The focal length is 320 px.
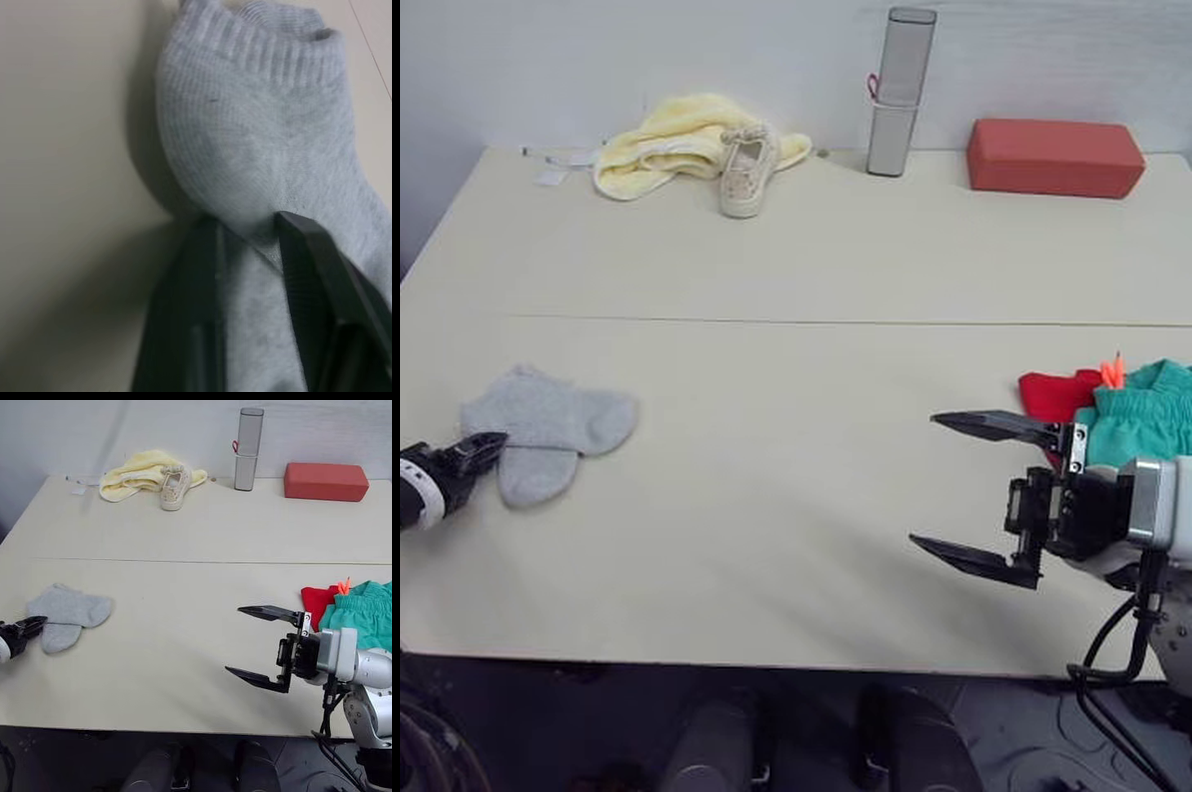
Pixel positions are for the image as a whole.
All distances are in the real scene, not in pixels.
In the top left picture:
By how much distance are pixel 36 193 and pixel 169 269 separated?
1.24 inches

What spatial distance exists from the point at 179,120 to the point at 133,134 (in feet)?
0.04

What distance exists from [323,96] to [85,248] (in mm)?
89

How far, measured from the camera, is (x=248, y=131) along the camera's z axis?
0.09 metres

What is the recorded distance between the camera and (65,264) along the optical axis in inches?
2.75

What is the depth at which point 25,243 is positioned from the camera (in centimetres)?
6.5

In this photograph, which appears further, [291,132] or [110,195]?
[291,132]

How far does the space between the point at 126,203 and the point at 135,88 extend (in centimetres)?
2.8

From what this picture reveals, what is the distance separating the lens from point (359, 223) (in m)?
0.13

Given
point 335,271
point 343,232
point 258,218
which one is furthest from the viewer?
point 343,232

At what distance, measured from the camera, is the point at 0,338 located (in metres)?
0.06

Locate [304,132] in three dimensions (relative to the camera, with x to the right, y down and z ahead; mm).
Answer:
(37, -22, 107)

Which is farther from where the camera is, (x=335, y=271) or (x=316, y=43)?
(x=316, y=43)

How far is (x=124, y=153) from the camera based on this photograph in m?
0.08

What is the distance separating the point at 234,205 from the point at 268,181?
15mm

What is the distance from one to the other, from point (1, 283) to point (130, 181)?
33 mm

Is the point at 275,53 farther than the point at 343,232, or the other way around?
the point at 343,232

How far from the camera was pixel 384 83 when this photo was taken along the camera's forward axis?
0.19 m

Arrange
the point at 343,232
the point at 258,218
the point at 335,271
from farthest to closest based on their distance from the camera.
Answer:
the point at 343,232 > the point at 258,218 > the point at 335,271

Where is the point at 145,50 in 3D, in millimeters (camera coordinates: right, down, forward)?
(-12, -35, 77)

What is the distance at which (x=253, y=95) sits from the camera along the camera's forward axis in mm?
90

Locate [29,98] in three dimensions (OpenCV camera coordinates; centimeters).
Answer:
(-3.4, -2.0, 6.6)

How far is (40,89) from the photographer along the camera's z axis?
0.07 metres
